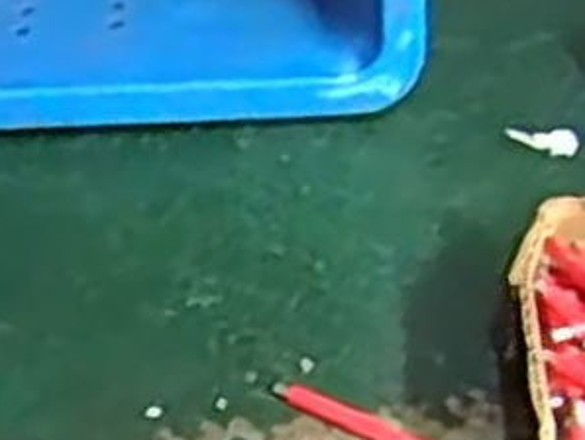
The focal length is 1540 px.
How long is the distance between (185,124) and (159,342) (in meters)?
0.10

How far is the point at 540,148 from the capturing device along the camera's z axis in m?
0.54

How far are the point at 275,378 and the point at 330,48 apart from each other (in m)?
0.14

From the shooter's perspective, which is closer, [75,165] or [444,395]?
[444,395]

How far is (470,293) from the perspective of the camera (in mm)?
482

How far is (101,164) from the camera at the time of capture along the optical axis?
0.55m

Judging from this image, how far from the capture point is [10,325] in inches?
19.18

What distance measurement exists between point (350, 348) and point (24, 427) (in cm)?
10.2

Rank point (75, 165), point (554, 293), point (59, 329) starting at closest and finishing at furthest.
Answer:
1. point (554, 293)
2. point (59, 329)
3. point (75, 165)

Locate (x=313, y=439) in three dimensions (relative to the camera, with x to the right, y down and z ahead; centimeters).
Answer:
(0.6, 6.4, 44.7)

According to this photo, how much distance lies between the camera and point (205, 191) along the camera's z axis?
0.53 m

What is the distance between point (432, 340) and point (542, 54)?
0.15 m

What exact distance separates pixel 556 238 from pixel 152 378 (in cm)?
13.0

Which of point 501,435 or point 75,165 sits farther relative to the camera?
point 75,165

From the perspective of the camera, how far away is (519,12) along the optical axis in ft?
1.96

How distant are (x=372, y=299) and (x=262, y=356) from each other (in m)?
0.04

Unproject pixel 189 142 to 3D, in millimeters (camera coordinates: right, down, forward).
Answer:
(-37, -27, 553)

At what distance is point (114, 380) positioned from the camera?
0.47 metres

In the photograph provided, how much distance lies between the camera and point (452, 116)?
556 millimetres

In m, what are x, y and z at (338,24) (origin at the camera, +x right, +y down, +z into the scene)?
(0.017, -0.072, 0.571)

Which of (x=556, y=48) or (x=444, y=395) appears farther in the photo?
(x=556, y=48)

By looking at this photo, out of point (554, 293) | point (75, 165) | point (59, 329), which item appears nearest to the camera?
point (554, 293)

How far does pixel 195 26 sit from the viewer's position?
1.900 feet
